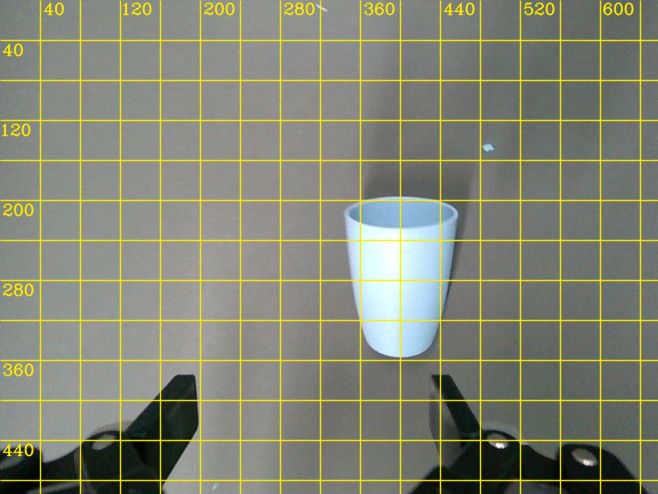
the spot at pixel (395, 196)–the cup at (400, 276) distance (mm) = 70
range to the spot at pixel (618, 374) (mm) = 343
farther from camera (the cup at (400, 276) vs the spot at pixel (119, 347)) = spot at pixel (119, 347)
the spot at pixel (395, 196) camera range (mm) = 315
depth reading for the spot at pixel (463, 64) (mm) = 287
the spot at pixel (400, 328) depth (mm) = 308
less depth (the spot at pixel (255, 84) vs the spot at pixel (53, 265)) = spot at pixel (255, 84)
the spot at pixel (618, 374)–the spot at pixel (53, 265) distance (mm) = 502
